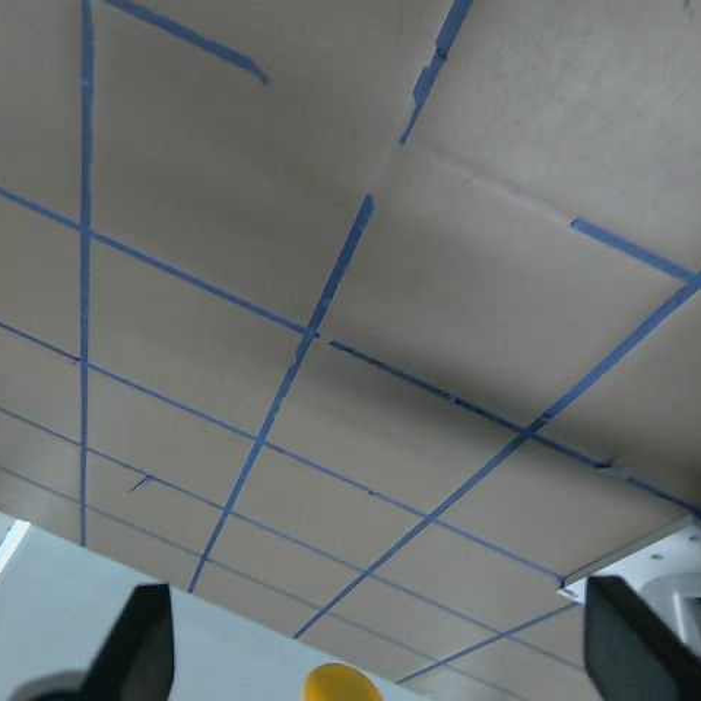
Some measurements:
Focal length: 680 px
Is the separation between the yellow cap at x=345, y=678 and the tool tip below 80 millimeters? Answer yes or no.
no
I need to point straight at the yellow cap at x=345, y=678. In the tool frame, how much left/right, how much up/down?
left: 4 millimeters, down: 87 millimeters
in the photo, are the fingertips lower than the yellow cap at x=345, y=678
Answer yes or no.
no
